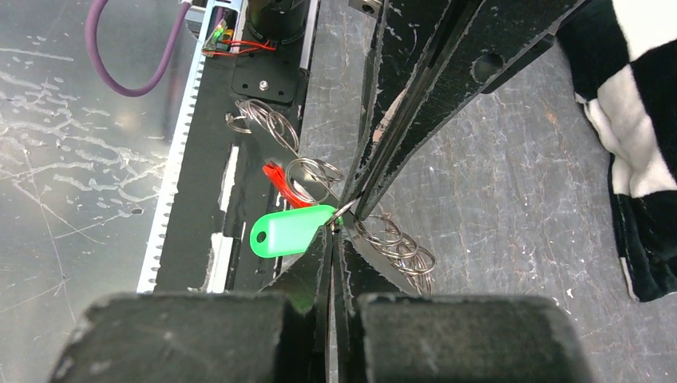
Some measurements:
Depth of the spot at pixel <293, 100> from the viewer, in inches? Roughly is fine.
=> 16
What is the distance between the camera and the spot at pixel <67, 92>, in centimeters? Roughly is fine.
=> 35
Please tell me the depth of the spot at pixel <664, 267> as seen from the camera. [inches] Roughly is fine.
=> 17
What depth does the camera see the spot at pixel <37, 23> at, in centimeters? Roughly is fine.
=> 36
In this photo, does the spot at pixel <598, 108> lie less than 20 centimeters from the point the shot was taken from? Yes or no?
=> No
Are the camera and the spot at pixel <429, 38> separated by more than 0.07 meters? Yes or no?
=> Yes
